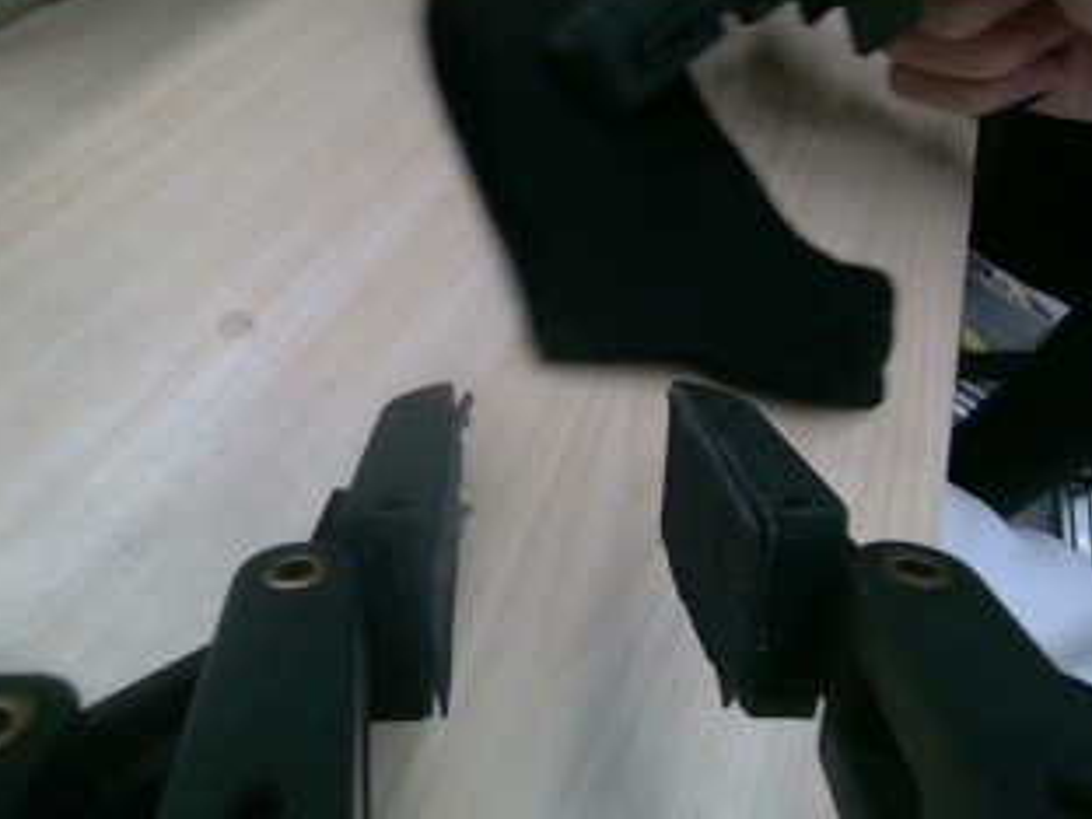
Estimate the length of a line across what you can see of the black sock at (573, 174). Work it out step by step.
True size ≈ 13.1 cm
Endpoints: (431, 32), (795, 396)
Size in the image = √((795 − 431)² + (396 − 32)²) = 515 px
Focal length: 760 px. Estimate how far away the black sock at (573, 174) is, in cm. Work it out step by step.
Depth = focal length × true size ÷ size in the image = 760 × 13.1 ÷ 515 = 19.3 cm
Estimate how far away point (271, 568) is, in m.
0.068
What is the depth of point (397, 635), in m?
0.071
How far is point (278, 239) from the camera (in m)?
0.150
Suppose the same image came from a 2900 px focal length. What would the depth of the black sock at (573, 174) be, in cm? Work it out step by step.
Depth = focal length × true size ÷ size in the image = 2900 × 13.1 ÷ 515 = 73.8 cm
